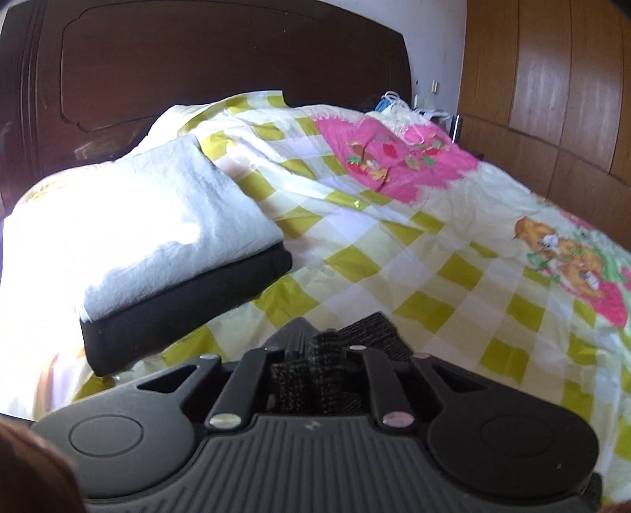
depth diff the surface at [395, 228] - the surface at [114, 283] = 19.1 centimetres
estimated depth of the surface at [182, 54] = 54.9 centimetres
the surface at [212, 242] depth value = 29.2 centimetres
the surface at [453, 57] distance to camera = 157.1 centimetres
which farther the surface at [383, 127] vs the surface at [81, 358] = the surface at [383, 127]
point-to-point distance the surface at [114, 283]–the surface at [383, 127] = 83.1 centimetres
